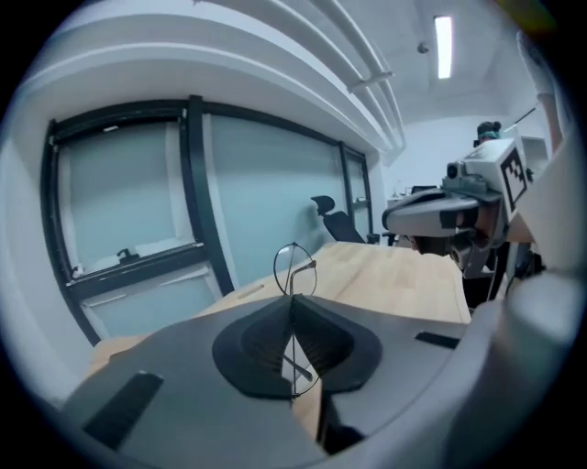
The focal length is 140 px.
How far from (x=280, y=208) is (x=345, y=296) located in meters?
0.800

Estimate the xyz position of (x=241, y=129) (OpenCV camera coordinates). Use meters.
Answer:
(-0.348, -0.700, 0.788)

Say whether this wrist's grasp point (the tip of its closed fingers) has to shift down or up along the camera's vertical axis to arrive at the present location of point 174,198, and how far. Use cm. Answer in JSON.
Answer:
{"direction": "up", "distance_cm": 22.6}

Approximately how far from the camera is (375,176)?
2064 millimetres

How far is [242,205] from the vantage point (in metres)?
0.851

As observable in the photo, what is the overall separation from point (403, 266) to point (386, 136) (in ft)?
8.138

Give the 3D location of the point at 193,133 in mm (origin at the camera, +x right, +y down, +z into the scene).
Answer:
(-504, -505, 527)

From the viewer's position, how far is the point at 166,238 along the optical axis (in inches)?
22.13

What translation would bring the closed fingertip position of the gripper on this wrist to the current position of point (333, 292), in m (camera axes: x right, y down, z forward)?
(0.128, 0.151, 0.320)

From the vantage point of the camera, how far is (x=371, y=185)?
215.2cm

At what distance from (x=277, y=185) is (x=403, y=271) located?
942mm

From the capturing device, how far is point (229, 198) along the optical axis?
790 millimetres

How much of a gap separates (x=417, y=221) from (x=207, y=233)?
76.0cm

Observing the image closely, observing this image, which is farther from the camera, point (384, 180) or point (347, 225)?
point (384, 180)

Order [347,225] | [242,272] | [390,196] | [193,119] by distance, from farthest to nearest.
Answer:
[390,196]
[347,225]
[242,272]
[193,119]

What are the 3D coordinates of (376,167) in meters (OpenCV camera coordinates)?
(1.419, -1.095, 2.006)

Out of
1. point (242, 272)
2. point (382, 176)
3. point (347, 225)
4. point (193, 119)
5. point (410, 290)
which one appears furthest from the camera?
point (382, 176)

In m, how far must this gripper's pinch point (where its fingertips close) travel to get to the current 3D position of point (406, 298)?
0.406

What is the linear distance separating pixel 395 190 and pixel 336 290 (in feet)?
10.442

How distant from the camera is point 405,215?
4.31 inches

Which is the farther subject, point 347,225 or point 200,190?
point 347,225

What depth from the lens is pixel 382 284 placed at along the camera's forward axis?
40.4cm

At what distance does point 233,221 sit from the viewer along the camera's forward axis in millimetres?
817

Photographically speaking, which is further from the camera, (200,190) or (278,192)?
(278,192)

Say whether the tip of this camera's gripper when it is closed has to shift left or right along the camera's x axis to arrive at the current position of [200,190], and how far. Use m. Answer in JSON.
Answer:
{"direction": "left", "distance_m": 0.461}

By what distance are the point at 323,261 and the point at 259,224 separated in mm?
509

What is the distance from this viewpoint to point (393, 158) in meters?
2.425
